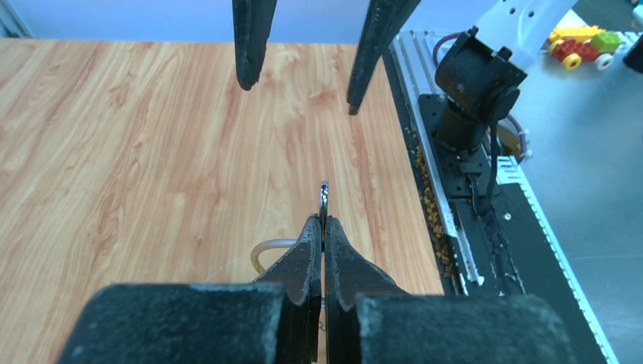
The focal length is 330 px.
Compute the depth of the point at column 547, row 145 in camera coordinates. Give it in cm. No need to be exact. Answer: 48 centimetres.
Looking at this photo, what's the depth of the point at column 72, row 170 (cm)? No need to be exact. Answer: 41 centimetres.
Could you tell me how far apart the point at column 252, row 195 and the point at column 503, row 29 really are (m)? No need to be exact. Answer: 0.33 metres.
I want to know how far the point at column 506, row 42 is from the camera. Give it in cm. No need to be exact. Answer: 34 centimetres.
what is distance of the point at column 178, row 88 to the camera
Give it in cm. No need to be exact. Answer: 52 centimetres.
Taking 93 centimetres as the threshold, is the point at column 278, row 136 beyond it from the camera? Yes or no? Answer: No.
